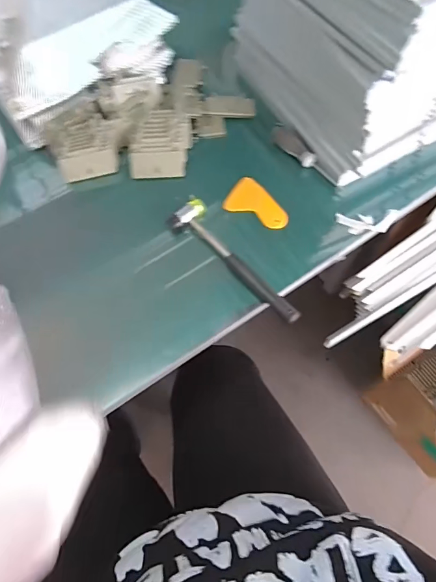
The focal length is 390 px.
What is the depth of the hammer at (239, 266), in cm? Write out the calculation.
Opposite edges: (184, 205), (289, 323)
Actual size across the view ≈ 23.3 cm
Apparent size = sqrt((289 - 184)^2 + (323 - 205)^2) = 158 px
Distance = focal length * actual size / apparent size = 390 * 23.3 / 158 = 57.5 cm
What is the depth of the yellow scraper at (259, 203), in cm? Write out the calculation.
Opposite edges: (227, 195), (289, 220)
Actual size across the view ≈ 10.7 cm
Apparent size = sqrt((289 - 227)^2 + (220 - 195)^2) = 67 px
Distance = focal length * actual size / apparent size = 390 * 10.7 / 67 = 62.3 cm
